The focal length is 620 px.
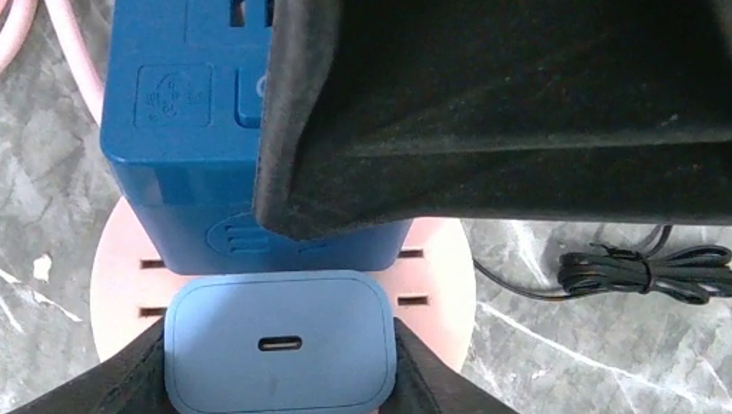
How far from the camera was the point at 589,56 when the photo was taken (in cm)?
6.7

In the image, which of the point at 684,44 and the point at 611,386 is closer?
the point at 684,44

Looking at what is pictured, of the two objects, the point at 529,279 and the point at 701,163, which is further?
the point at 529,279

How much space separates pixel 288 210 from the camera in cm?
10.1

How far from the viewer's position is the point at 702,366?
0.229 metres

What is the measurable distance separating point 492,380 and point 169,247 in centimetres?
13.6

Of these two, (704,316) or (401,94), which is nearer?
(401,94)

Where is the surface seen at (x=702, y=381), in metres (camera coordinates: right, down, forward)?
(0.122, 0.064, 0.229)

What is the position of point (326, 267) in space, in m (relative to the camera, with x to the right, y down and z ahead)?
(-0.009, 0.014, 0.140)

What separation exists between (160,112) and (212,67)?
0.041 feet

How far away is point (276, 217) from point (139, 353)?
35mm

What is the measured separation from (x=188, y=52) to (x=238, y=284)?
43 millimetres

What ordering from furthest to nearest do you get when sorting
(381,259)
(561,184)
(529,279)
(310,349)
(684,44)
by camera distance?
(529,279) > (381,259) > (310,349) > (561,184) > (684,44)

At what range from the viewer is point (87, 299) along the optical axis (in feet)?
0.654

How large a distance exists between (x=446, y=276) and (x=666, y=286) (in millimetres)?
97

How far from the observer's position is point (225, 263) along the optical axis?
0.136m

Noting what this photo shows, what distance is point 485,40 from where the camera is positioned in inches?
2.63

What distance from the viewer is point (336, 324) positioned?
11.3cm

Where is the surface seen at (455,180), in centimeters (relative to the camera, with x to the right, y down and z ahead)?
(1.3, -0.4, 9.3)

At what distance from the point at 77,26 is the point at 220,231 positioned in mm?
123

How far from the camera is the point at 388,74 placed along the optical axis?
0.071m

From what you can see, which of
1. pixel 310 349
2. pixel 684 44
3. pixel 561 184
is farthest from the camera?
pixel 310 349

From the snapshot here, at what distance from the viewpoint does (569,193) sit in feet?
0.280
